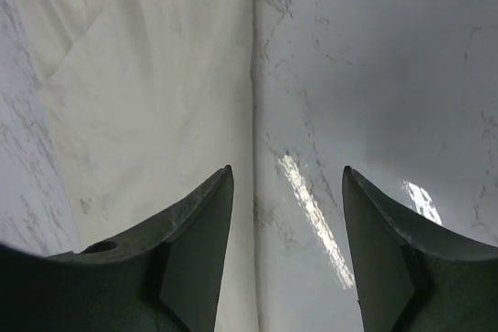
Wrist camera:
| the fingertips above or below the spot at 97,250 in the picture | above |
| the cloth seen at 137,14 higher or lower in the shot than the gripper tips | higher |
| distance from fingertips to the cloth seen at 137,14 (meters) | 0.150 |
